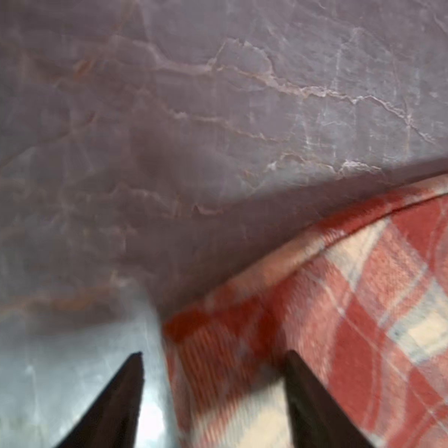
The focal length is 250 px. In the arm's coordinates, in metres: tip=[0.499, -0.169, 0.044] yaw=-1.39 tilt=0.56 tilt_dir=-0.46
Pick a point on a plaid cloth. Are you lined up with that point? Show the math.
Plaid cloth: pixel (419, 296)
Spot straight below the gripper: (189, 331)
Gap right in the picture ≈ 0.129 m
Gap up in the picture ≈ 0.009 m
Picture right, in the arm's axes = (cos(yaw), sin(yaw)) = (cos(-1.39), sin(-1.39)) = (0.180, -0.984)
Picture up, in the arm's axes = (-sin(yaw), cos(yaw)) = (0.984, 0.180)
Move = gap right × picture right + gap up × picture up = 0.129 × (0.180, -0.984) + 0.009 × (0.984, 0.180) = (0.032, -0.125) m
New position = tip + move = (0.499, -0.169) + (0.032, -0.125) = (0.531, -0.294) m
Distance to move = √(0.032² + (-0.125)²) = 0.129 m
Lined up (within 0.02 m)? 0.129 ≥ 0.02, so no
